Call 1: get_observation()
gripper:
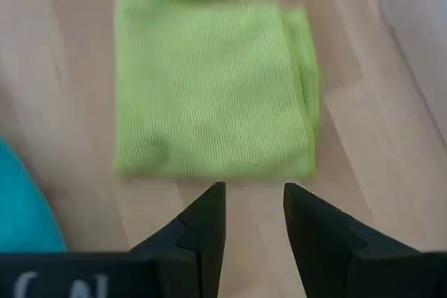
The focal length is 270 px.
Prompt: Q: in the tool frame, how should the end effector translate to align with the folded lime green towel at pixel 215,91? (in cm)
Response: 2.7 cm left and 2.3 cm up

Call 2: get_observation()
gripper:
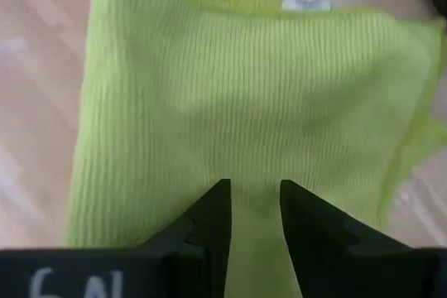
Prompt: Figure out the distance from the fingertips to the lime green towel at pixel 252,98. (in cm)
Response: 4.4 cm

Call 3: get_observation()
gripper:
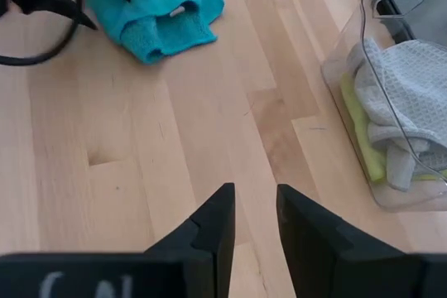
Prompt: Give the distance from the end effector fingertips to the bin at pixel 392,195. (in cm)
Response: 28.6 cm

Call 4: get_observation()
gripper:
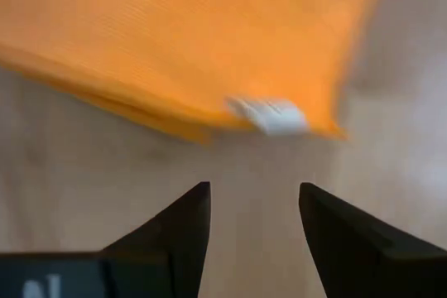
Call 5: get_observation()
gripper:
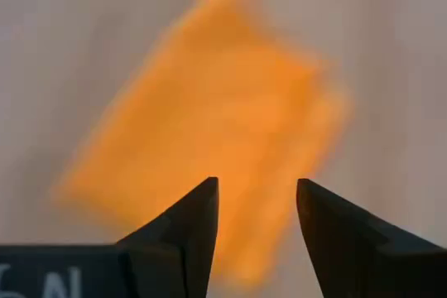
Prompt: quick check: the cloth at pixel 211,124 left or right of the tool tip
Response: left

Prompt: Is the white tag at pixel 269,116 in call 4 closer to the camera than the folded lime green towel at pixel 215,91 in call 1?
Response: yes

